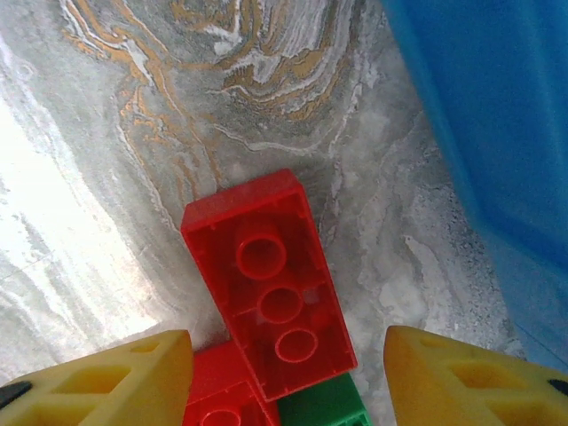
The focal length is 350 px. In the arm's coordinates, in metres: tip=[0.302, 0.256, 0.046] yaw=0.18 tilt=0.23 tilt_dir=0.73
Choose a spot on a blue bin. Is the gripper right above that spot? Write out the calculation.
Blue bin: pixel (485, 59)
Going straight down, the gripper lands at: (284, 328)
Offset right in the image ≈ 0.033 m
Offset up in the image ≈ 0.068 m
Image right, in the arm's axes = (cos(yaw), sin(yaw)) = (cos(0.18), sin(0.18)) = (0.984, 0.179)
Image up, in the arm's axes = (-sin(yaw), cos(yaw)) = (-0.179, 0.984)
Move = offset right × image right + offset up × image up = 0.033 × (0.984, 0.179) + 0.068 × (-0.179, 0.984) = (0.020, 0.073) m
Goal = tip + move = (0.302, 0.256) + (0.020, 0.073) = (0.322, 0.329) m
Distance to move = √(0.020² + 0.073²) = 0.076 m
Lined up (within 0.02 m)? 0.076 ≥ 0.02, so no
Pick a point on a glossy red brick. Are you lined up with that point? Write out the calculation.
Glossy red brick: pixel (251, 239)
Going straight down, the gripper lands at: (284, 328)
Offset right in the image ≈ -0.008 m
Offset up in the image ≈ 0.029 m
Image right, in the arm's axes = (cos(yaw), sin(yaw)) = (cos(0.18), sin(0.18)) = (0.984, 0.179)
Image up, in the arm's axes = (-sin(yaw), cos(yaw)) = (-0.179, 0.984)
Move = offset right × image right + offset up × image up = -0.008 × (0.984, 0.179) + 0.029 × (-0.179, 0.984) = (-0.013, 0.027) m
Goal = tip + move = (0.302, 0.256) + (-0.013, 0.027) = (0.289, 0.283) m
Distance to move = √((-0.013)² + 0.027²) = 0.030 m
Lined up (within 0.02 m)? 0.030 ≥ 0.02, so no
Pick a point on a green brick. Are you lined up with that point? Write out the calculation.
Green brick: pixel (332, 403)
Going straight down, the gripper lands at: (284, 328)
Offset right in the image ≈ 0.018 m
Offset up in the image ≈ -0.040 m
Image right, in the arm's axes = (cos(yaw), sin(yaw)) = (cos(0.18), sin(0.18)) = (0.984, 0.179)
Image up, in the arm's axes = (-sin(yaw), cos(yaw)) = (-0.179, 0.984)
Move = offset right × image right + offset up × image up = 0.018 × (0.984, 0.179) + (-0.040) × (-0.179, 0.984) = (0.025, -0.036) m
Goal = tip + move = (0.302, 0.256) + (0.025, -0.036) = (0.327, 0.220) m
Distance to move = √(0.025² + (-0.036)²) = 0.044 m
Lined up (within 0.02 m)? 0.044 ≥ 0.02, so no
